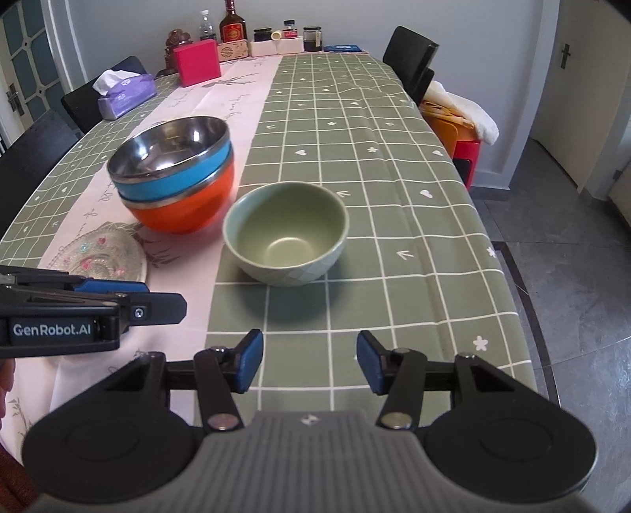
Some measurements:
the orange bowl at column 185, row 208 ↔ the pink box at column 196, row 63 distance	66.8 centimeters
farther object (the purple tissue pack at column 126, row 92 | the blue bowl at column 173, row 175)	the purple tissue pack
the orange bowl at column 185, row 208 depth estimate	24.1 centimeters
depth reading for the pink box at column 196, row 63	62.9 centimeters
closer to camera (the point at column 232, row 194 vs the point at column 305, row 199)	the point at column 305, row 199
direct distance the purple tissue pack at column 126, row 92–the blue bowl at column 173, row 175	64.1 centimeters
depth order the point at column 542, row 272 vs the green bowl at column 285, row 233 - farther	the point at column 542, row 272
